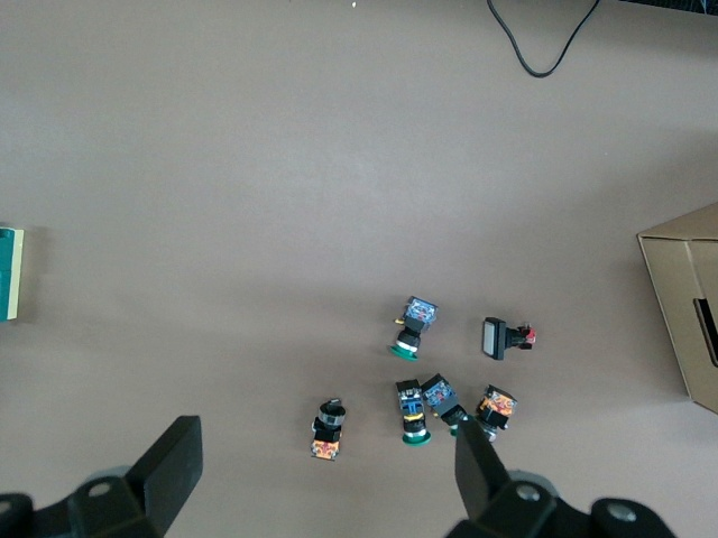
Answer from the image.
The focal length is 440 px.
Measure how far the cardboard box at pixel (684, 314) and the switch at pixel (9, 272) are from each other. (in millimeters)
856
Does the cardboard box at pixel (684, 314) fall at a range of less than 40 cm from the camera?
No
